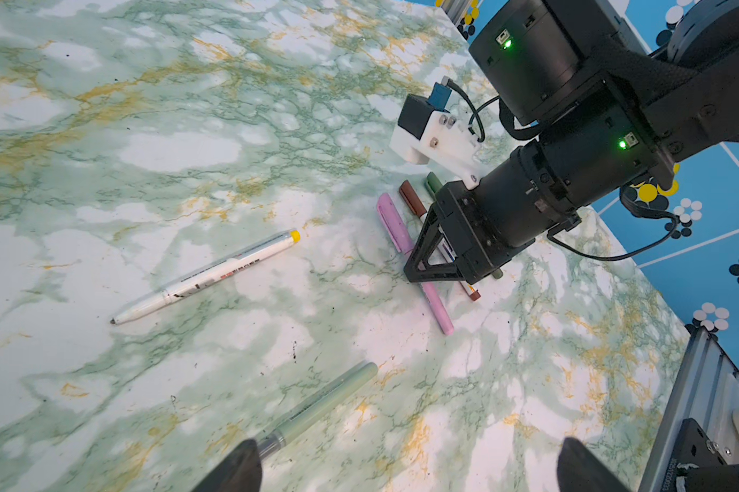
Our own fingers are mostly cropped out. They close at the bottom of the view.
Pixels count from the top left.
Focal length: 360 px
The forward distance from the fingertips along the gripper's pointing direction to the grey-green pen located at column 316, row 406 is 10.7 cm.
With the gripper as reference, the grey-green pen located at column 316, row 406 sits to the left.
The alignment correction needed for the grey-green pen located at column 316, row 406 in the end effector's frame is 5.6 cm left and 10.3 cm down.
